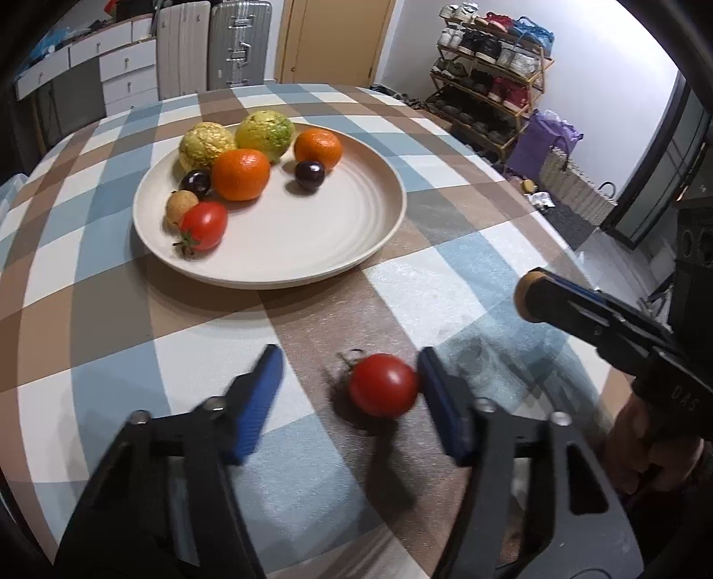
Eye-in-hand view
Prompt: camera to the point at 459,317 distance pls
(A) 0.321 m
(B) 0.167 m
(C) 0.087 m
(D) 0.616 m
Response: B

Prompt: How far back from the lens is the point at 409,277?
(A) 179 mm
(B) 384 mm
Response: A

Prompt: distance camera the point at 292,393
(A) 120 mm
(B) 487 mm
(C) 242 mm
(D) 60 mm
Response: A

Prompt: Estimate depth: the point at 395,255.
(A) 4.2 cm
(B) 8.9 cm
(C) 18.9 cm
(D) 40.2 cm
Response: C

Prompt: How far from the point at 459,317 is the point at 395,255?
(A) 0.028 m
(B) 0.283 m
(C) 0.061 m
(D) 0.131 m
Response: C

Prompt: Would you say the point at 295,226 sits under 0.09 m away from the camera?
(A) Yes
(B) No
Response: B

